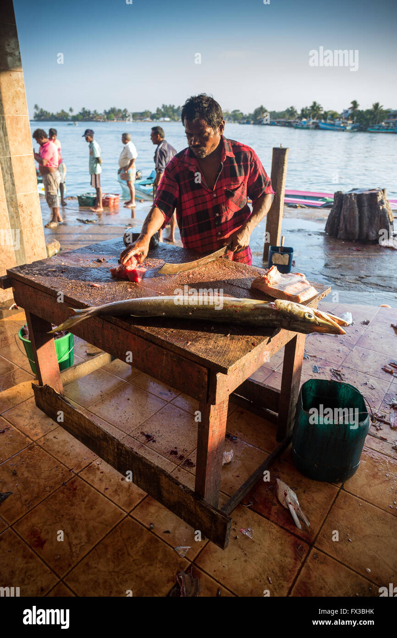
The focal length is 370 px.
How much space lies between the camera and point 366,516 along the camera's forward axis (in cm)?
244

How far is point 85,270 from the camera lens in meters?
2.66

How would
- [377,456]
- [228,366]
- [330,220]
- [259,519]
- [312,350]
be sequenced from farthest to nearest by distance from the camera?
[330,220]
[312,350]
[377,456]
[259,519]
[228,366]

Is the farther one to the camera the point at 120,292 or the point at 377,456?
the point at 377,456

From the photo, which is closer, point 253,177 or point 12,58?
point 253,177

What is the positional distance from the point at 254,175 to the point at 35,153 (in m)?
7.51

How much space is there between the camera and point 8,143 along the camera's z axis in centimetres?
474

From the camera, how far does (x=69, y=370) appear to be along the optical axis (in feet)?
11.9

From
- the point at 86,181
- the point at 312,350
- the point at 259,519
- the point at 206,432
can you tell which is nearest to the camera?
the point at 206,432

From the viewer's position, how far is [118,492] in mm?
2592

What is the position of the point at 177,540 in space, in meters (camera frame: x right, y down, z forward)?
(-0.13, 1.37, 2.29)

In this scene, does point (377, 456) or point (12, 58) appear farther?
point (12, 58)

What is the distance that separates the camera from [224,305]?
1.94 meters

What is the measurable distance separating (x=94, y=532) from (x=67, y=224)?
919cm

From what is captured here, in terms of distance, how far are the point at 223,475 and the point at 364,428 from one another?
1064 millimetres

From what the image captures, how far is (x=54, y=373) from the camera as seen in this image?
326cm

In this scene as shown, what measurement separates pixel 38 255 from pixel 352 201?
7.03 meters

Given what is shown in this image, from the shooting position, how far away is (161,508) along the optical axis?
2492 millimetres

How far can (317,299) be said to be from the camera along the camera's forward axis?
2.35m

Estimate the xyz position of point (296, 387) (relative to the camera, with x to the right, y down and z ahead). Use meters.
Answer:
(0.79, 0.55, 2.96)

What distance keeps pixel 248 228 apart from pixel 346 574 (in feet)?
7.90

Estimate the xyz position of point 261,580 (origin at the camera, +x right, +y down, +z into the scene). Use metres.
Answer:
(0.36, 1.47, 2.07)

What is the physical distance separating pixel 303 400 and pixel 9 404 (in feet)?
8.59
